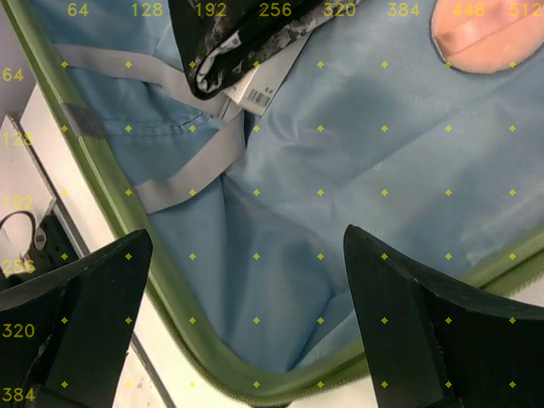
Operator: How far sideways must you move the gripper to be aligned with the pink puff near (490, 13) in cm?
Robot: Roughly 13.6cm to the right for the pink puff near (490, 13).
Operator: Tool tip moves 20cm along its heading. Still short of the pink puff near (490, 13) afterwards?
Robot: No
